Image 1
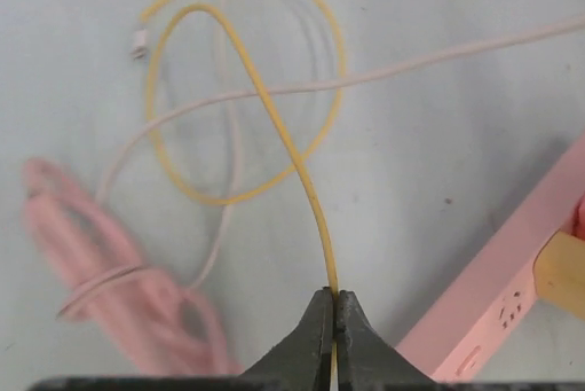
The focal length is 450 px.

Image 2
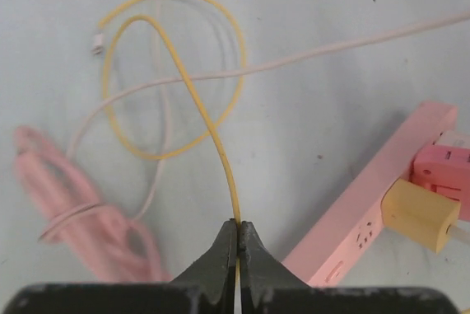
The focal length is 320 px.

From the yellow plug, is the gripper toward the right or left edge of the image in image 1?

Left

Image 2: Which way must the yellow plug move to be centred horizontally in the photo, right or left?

Left

